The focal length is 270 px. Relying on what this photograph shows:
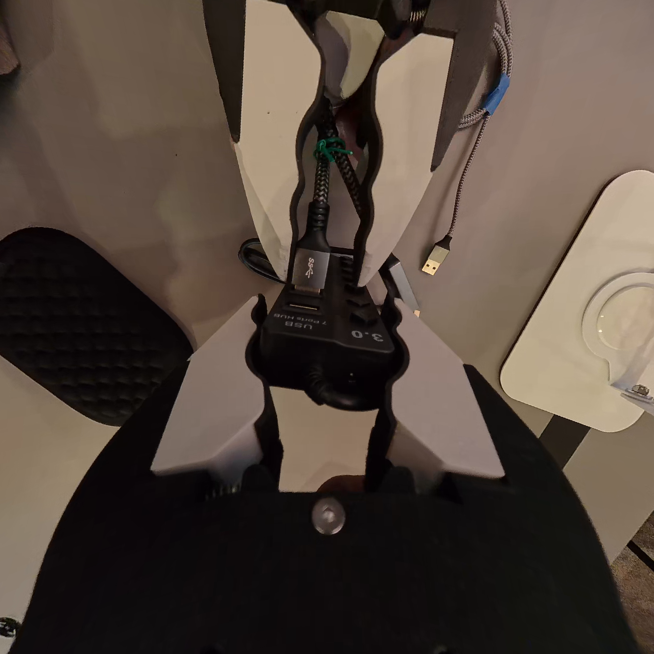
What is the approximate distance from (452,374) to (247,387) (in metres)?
0.064

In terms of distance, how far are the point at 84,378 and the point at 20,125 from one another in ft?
0.688

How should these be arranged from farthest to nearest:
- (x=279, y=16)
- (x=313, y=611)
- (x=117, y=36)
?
(x=117, y=36) → (x=279, y=16) → (x=313, y=611)

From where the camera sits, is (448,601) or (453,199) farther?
(453,199)

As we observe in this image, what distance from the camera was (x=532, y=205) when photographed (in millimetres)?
242

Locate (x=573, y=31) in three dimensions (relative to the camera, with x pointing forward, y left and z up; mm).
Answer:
(211, -189, 227)

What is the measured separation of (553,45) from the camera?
21.3cm

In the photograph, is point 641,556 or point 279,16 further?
point 641,556

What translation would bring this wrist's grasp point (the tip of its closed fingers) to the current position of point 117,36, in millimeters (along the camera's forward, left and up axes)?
(52, 157, 202)

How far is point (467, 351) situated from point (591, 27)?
0.884ft

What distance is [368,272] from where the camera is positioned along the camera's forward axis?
12.6 centimetres

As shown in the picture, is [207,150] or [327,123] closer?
[327,123]

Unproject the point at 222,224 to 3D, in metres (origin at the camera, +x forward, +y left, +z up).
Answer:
(0.239, 0.091, 0.089)

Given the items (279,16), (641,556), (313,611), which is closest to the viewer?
(313,611)

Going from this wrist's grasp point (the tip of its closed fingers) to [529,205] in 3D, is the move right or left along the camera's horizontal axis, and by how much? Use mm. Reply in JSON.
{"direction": "right", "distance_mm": 178}

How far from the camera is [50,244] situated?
224 mm

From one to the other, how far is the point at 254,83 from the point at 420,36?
59 millimetres

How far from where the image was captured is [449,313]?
0.866 feet

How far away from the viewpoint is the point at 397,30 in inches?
3.83

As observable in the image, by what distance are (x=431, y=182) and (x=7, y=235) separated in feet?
1.202

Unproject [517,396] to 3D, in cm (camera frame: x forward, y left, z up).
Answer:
(28.3, -19.7, -7.2)

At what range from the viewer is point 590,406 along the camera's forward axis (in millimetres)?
288

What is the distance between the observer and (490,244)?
24.9 centimetres

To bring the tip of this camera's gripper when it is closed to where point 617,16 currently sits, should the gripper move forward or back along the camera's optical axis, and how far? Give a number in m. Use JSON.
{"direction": "forward", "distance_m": 0.057}

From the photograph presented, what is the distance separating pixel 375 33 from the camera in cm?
11.0

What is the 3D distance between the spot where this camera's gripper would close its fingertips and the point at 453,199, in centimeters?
16.9

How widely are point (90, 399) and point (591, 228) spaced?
1.572 ft
